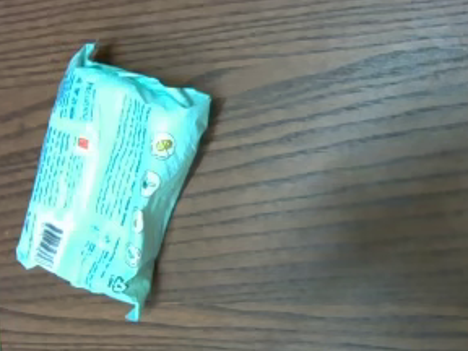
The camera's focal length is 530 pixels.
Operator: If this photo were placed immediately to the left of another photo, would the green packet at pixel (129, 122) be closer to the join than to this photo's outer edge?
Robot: no
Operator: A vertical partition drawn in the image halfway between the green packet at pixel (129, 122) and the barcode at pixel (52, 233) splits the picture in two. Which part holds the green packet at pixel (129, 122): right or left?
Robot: right
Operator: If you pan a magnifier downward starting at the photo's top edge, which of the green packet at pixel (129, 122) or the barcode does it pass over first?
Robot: the green packet
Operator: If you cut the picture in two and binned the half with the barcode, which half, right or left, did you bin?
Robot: left
